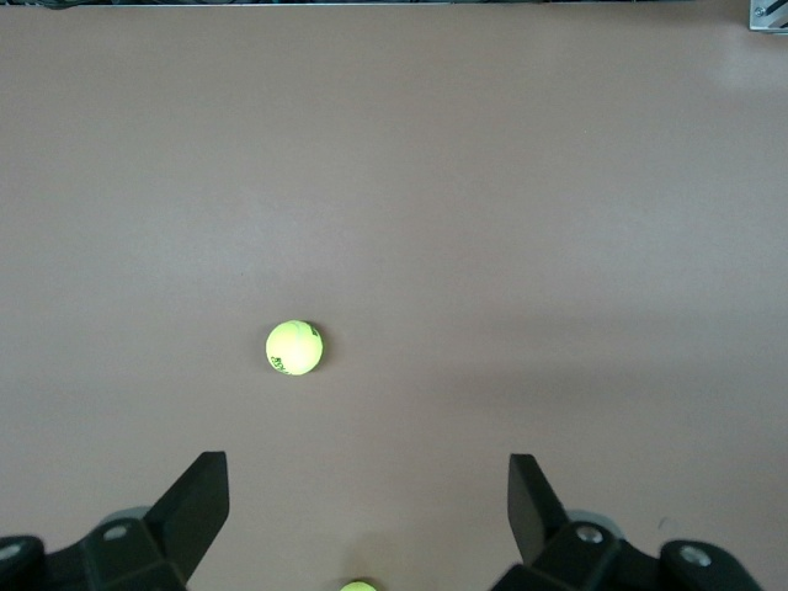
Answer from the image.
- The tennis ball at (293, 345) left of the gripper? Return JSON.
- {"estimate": true}
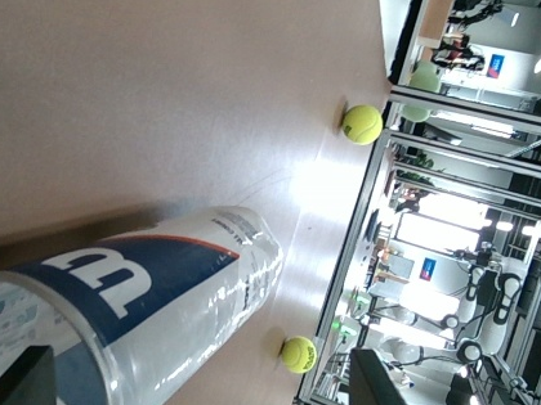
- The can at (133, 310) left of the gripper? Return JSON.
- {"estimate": true}
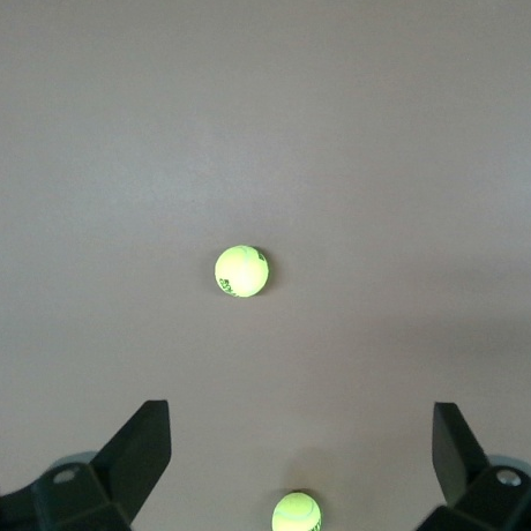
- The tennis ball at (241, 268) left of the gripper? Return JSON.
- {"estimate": true}
